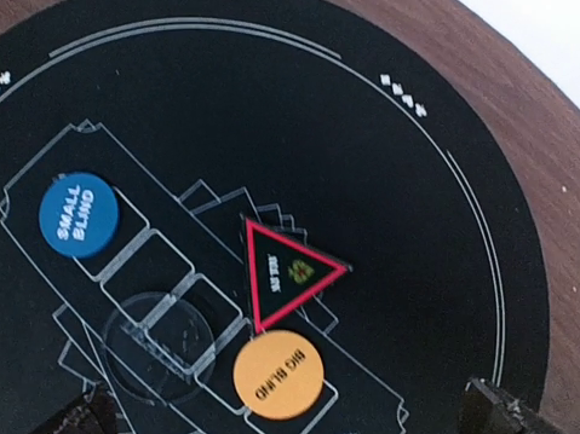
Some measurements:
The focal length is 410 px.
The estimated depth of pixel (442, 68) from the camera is 289 millimetres.
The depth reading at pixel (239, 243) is 228 millimetres.
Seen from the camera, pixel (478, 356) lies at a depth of 239 millimetres.
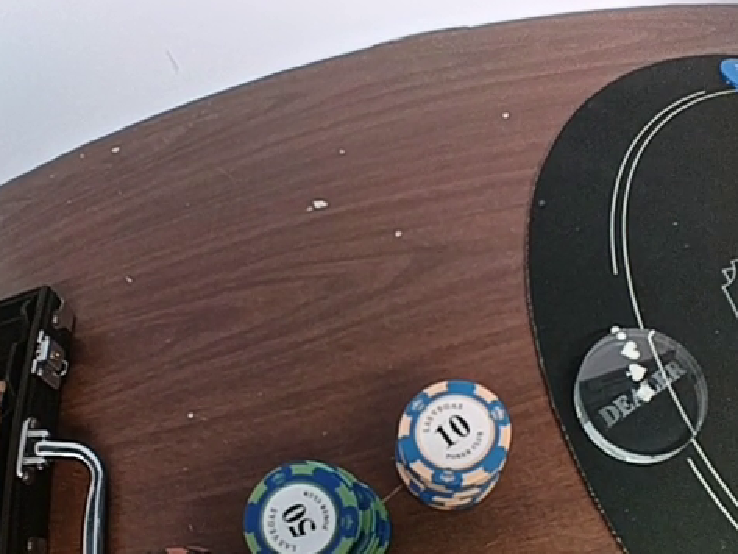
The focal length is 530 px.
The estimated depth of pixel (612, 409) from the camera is 198 millimetres.
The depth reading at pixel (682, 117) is 307 millimetres.
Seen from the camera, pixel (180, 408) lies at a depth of 245 millimetres.
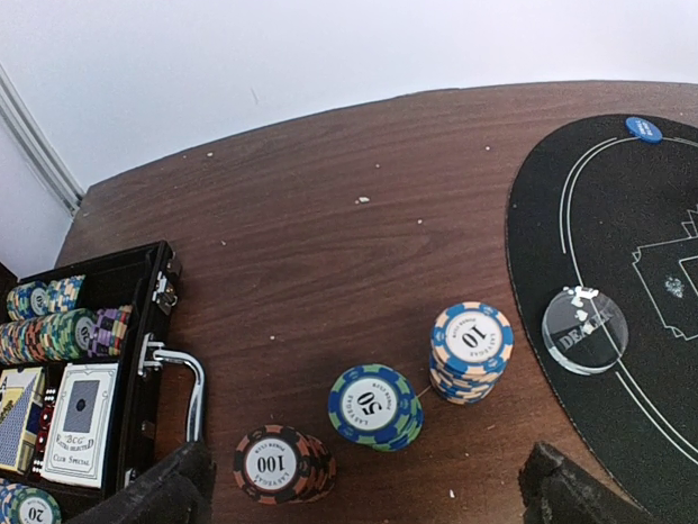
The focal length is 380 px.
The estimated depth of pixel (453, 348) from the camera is 174 millimetres.
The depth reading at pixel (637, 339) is 200 millimetres.
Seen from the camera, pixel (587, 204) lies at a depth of 279 millimetres.
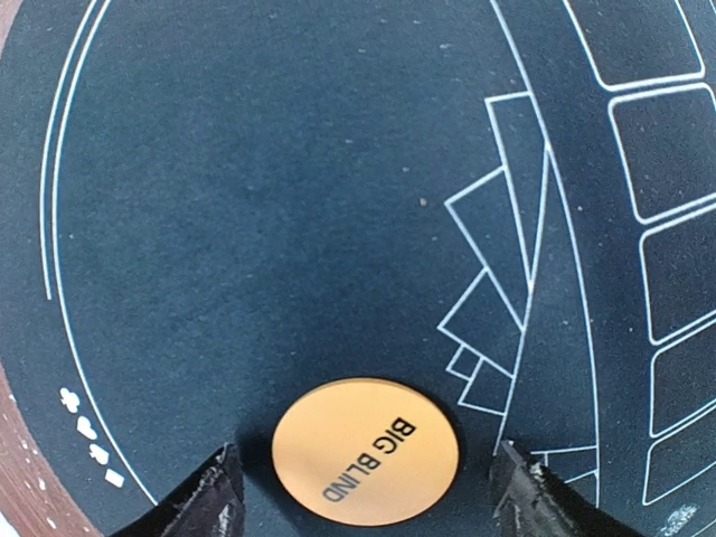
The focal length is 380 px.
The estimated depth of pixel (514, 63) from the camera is 76 millimetres.
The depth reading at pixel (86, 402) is 97 millimetres.
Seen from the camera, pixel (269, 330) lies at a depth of 89 millimetres.
